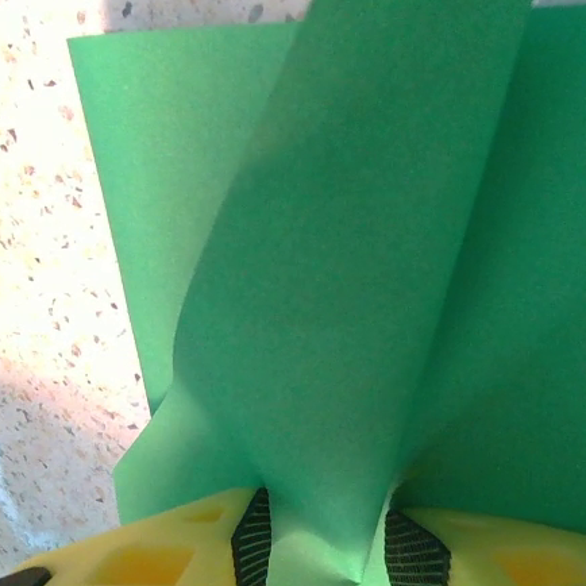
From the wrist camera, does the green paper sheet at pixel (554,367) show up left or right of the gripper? Right.
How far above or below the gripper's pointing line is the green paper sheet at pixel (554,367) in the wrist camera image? Up 3.8 centimetres.
